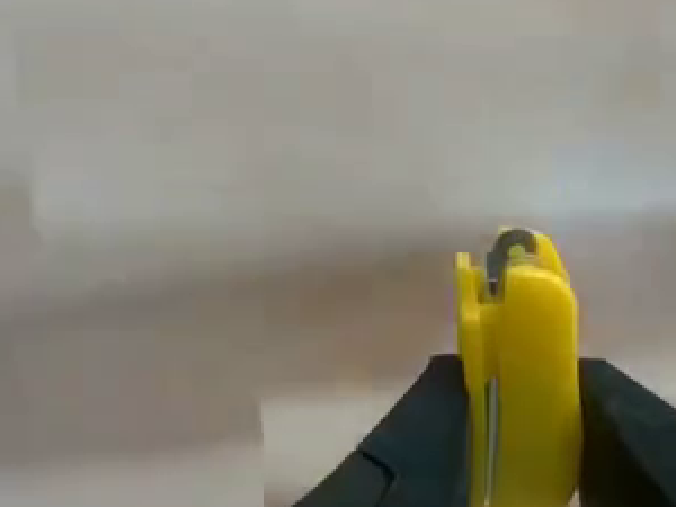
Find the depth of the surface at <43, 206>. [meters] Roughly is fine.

0.18 m

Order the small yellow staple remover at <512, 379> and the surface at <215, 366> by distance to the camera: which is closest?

the small yellow staple remover at <512, 379>

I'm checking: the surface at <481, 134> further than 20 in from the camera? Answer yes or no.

no

